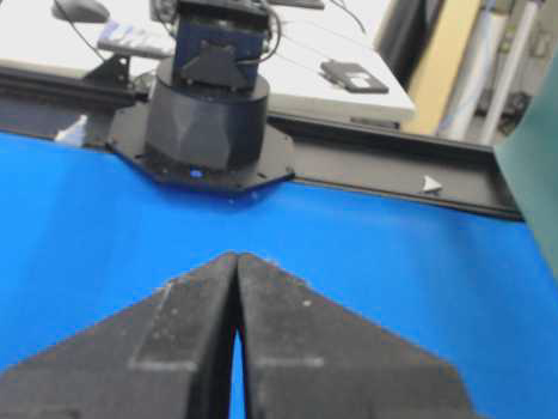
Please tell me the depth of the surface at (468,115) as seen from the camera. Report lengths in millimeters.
About 2688 millimeters.

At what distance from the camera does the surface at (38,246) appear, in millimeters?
About 636 millimeters.

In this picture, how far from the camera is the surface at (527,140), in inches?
About 35.8 inches.

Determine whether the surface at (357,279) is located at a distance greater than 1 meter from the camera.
No.

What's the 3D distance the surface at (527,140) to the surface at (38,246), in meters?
About 0.567 meters.

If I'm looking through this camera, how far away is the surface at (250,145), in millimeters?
About 793 millimeters.

